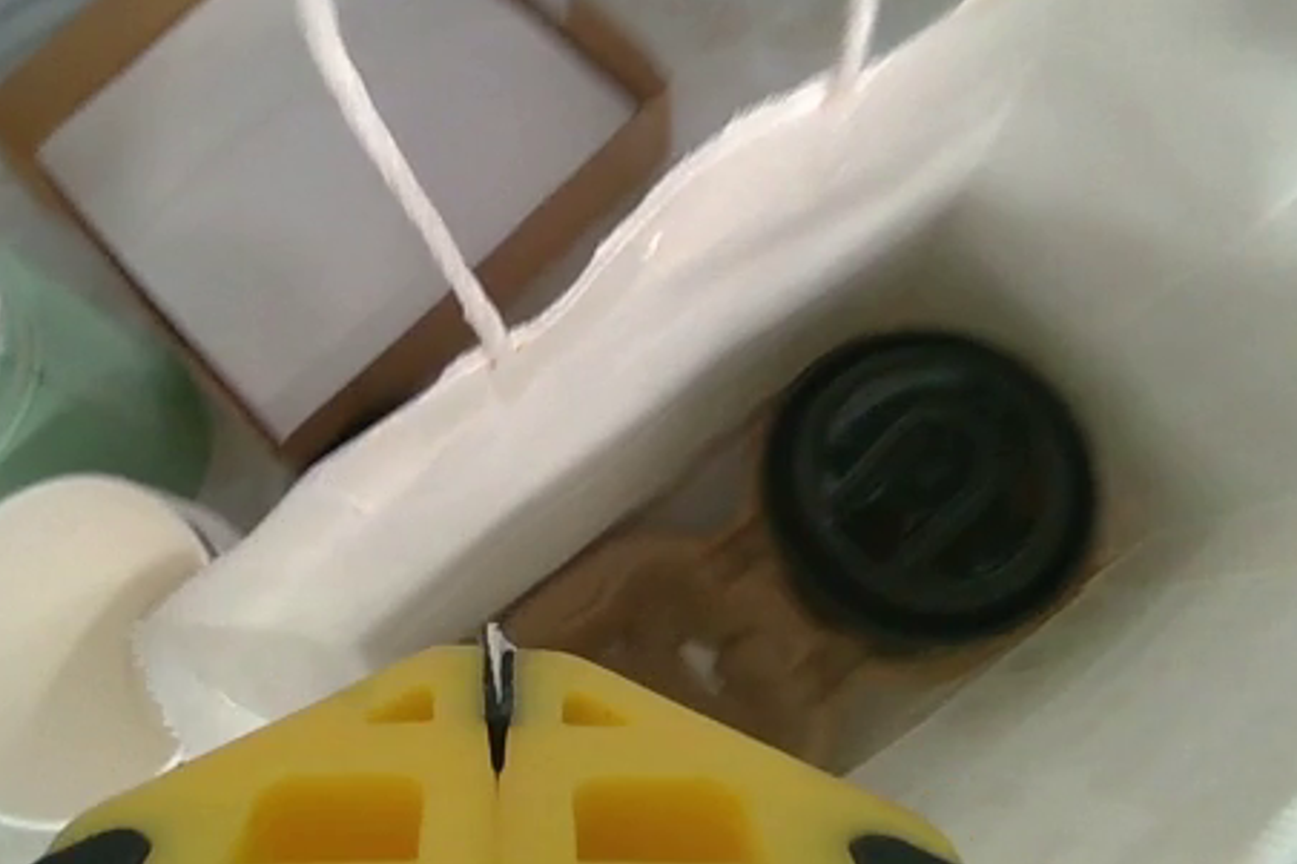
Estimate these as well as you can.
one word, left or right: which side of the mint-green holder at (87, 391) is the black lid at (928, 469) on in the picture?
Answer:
Right
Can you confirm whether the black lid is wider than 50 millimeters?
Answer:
Yes
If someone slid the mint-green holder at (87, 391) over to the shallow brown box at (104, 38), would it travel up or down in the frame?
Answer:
Up
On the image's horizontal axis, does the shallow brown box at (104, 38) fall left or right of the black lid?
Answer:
Left
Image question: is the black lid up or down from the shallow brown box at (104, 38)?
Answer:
Down
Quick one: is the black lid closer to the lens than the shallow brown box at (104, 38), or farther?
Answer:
Closer
